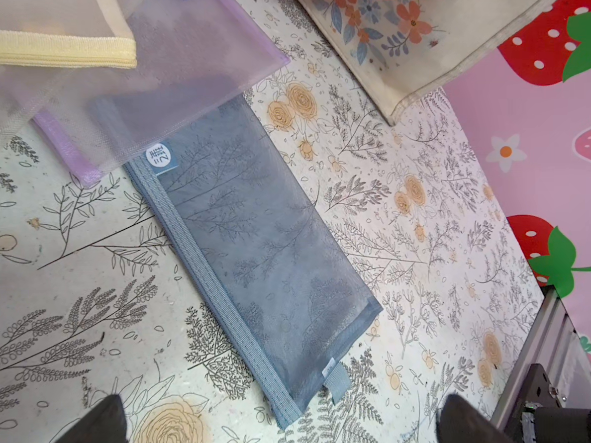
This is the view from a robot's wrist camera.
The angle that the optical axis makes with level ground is 48°.
